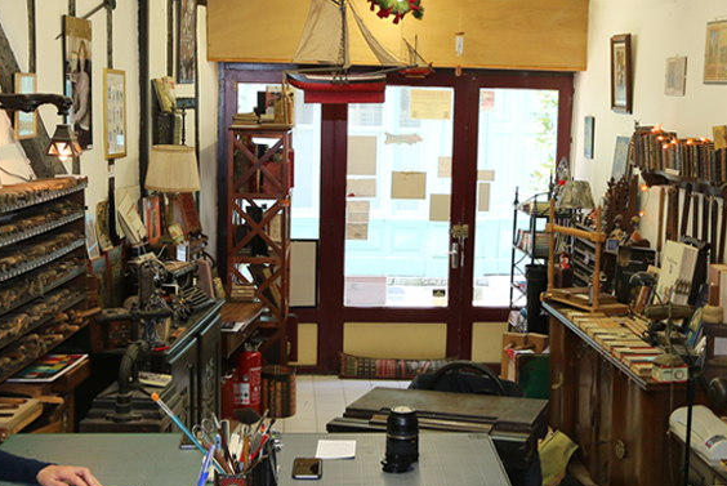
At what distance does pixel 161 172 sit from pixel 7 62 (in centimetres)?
221

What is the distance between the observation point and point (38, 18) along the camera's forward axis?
534 centimetres

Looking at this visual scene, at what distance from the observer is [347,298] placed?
30.8 ft

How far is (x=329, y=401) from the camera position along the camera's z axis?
8566mm

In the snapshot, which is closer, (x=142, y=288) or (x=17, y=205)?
(x=17, y=205)

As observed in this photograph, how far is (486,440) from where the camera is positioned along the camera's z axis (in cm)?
380

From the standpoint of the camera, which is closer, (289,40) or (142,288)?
(142,288)

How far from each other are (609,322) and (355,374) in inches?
125

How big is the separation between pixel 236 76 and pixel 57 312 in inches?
180

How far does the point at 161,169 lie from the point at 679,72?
343 cm

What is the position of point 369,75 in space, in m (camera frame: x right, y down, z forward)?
(0.03, -0.92, 5.85)

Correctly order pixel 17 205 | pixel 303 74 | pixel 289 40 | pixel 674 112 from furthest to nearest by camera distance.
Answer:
pixel 289 40
pixel 674 112
pixel 303 74
pixel 17 205

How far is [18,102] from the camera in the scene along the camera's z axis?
4.56 meters

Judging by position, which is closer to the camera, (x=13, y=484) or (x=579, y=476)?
(x=13, y=484)

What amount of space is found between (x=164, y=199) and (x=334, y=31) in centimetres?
234

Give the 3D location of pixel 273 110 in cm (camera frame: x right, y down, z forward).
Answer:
(-72, -106, 846)

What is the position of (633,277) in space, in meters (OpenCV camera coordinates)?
(1.66, 0.22, 6.50)

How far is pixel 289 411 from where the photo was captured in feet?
26.8

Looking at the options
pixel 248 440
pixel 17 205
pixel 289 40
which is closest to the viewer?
pixel 248 440

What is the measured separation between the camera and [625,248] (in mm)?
7041

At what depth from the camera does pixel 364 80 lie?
230 inches

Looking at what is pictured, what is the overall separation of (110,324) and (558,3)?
5.24 metres

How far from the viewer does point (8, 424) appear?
393 cm
